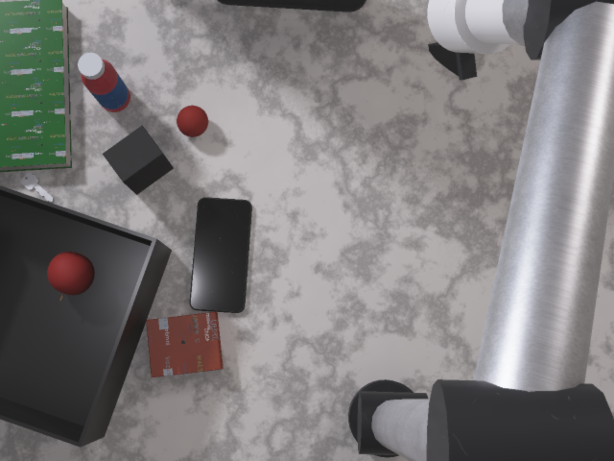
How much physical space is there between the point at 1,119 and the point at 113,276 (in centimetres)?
25.9

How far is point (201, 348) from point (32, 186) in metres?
0.323

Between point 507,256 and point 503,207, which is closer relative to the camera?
point 507,256

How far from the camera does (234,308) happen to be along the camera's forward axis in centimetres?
113.4

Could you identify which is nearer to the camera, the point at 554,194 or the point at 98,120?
the point at 554,194

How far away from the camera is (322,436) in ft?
3.673

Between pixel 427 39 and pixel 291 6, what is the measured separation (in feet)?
0.644

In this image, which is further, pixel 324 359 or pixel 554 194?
pixel 324 359

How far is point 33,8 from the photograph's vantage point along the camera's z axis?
45.96 inches

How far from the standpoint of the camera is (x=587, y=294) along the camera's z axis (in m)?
0.458

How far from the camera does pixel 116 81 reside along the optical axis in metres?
1.096

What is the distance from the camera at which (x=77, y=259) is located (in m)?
1.096

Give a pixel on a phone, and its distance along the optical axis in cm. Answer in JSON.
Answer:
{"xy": [221, 254], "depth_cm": 114.4}

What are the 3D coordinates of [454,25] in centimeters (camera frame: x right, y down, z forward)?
(12.2, -16.9, 70.5)

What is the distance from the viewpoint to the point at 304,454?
1116 mm

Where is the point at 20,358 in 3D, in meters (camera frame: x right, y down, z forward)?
(-0.379, 0.169, 1.129)

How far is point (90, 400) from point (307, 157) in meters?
0.434

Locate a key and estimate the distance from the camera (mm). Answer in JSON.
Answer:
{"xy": [34, 184], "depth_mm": 1161}

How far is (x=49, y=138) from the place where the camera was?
1.142 m
